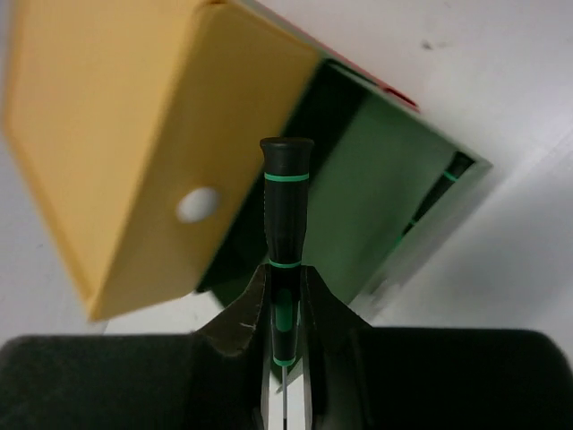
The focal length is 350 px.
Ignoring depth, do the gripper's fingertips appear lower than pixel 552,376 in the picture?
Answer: no
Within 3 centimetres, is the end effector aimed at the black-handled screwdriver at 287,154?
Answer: no
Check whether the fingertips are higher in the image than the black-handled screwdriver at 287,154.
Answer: no
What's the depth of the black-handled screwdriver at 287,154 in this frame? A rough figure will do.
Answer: 11 centimetres
